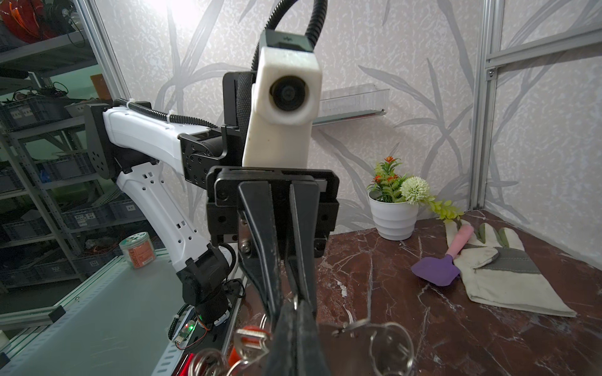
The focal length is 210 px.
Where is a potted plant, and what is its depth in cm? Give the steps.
Location: (398, 193)
Edges: (381, 236), (426, 181)
Apparent size = √((426 - 381)² + (236 - 181)²) = 71 px
True size ≈ 18.6 cm
Depth = focal length × true size / apparent size = 210 × 18.6 / 71 = 55.0 cm
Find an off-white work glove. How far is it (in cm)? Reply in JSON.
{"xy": [504, 281], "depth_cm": 40.3}
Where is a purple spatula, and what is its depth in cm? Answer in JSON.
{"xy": [437, 270], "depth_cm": 44.7}
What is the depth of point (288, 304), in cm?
8.7
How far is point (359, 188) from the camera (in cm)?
71.0
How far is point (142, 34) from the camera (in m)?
0.587
